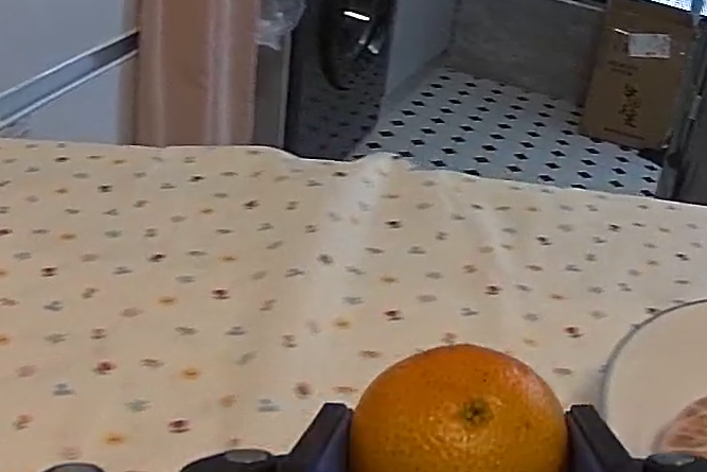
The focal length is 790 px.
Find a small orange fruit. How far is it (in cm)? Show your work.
Location: (456, 448)
Edge pixels: (350, 447), (566, 447)
Apparent span = 566 - 350 = 216 px
Actual span ~ 3.8 cm
Depth = focal length * actual span / apparent span = 790 * 3.8 / 216 = 13.9 cm
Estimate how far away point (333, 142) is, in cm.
197.8
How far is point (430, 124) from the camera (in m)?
2.43
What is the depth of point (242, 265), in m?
0.39
